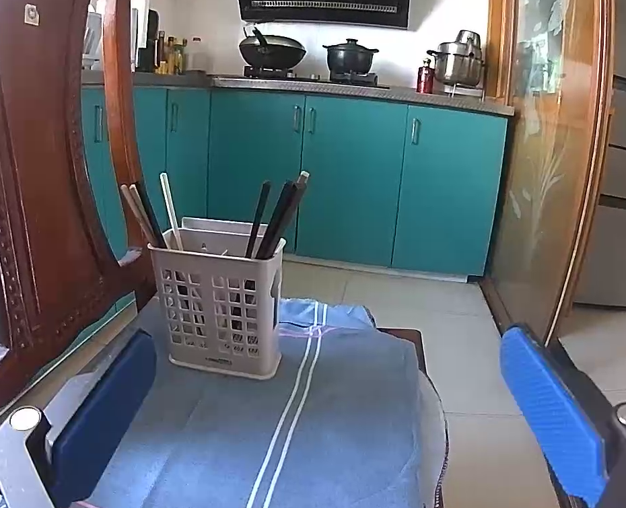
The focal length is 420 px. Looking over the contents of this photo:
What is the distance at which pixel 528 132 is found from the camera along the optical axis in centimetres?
140.6

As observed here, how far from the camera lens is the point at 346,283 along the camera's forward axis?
5.882 feet

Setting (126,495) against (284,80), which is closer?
(126,495)

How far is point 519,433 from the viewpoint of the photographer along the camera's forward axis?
3.183ft

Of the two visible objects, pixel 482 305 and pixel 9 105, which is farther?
pixel 482 305

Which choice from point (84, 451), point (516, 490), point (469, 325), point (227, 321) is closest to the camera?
point (84, 451)

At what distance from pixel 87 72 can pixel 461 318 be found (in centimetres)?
154.1

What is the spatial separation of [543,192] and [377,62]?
4.026 feet

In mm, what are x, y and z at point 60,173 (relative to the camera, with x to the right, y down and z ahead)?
(-298, -86, 417)

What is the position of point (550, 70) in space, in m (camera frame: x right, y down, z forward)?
(0.825, -0.620, 1.162)

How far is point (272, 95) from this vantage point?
1.675 metres

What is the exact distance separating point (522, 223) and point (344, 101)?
0.876m

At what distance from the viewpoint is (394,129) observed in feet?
5.421

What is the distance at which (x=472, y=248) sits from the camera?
1.787m

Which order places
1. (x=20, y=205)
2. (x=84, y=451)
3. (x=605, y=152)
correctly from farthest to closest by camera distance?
1. (x=605, y=152)
2. (x=20, y=205)
3. (x=84, y=451)

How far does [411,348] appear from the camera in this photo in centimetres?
53.4

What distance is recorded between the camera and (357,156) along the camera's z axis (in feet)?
5.639

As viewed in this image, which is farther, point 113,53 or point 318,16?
point 318,16

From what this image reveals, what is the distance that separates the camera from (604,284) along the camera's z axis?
5.063 feet

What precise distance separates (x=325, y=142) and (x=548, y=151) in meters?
0.915

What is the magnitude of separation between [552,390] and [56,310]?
0.471 m

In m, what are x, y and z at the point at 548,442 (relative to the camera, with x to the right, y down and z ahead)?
(0.057, 0.048, 0.083)

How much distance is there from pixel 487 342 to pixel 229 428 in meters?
1.245
